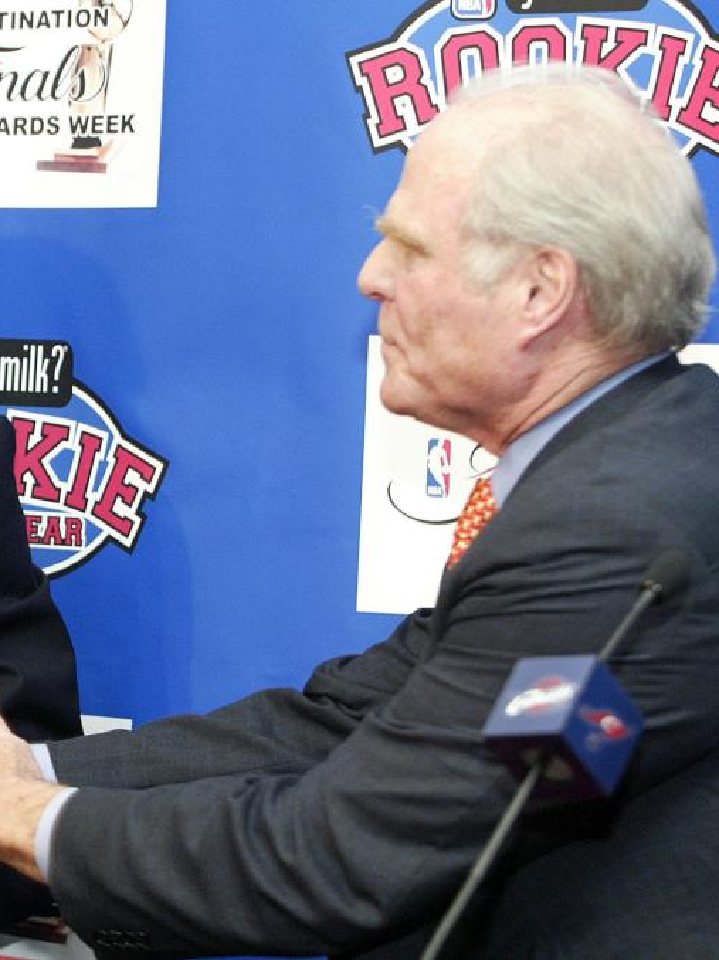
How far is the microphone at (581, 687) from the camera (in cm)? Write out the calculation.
Edge pixels: (666, 555), (564, 800)
Real size across the line of sight ~ 15.6 cm
Apparent size = sqrt((666 - 564)**2 + (800 - 555)**2) = 265 px
Focal length ~ 3650 px
Depth = focal length * real size / apparent size = 3650 * 15.6 / 265 = 214.9 cm
